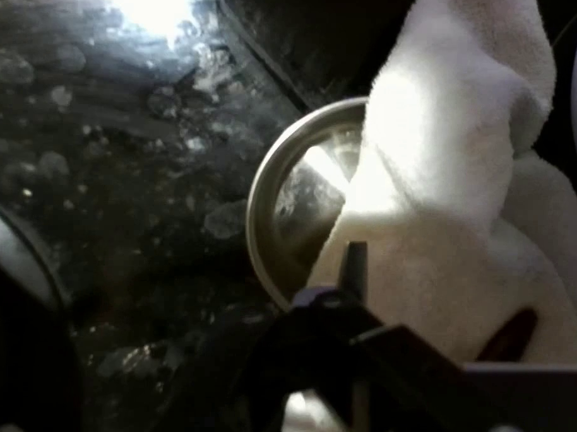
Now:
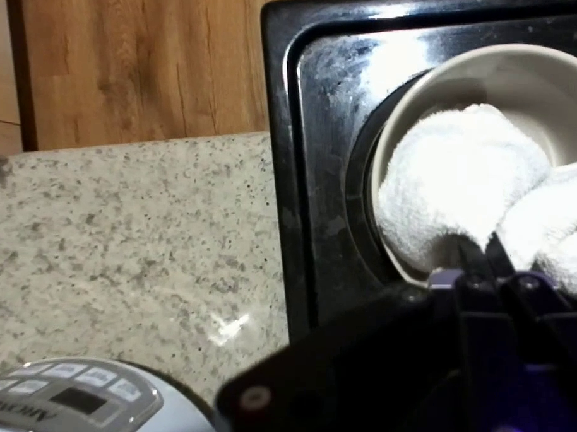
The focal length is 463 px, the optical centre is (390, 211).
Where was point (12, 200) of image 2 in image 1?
out of view
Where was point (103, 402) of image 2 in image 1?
out of view
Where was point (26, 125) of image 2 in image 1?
out of view
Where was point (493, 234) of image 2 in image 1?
moved
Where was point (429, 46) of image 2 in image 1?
out of view
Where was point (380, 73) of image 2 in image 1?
out of view
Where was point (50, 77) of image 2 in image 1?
out of view
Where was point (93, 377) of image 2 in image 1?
out of view
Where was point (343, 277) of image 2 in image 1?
out of view
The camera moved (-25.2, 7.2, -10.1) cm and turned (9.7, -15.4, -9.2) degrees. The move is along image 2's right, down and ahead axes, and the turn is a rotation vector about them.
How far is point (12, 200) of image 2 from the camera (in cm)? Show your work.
Same point in image 1: out of view, so can't triangulate
Estimated depth ≈ 38.6 cm
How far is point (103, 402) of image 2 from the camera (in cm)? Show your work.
Same point in image 1: out of view, so can't triangulate
Estimated depth ≈ 30.1 cm
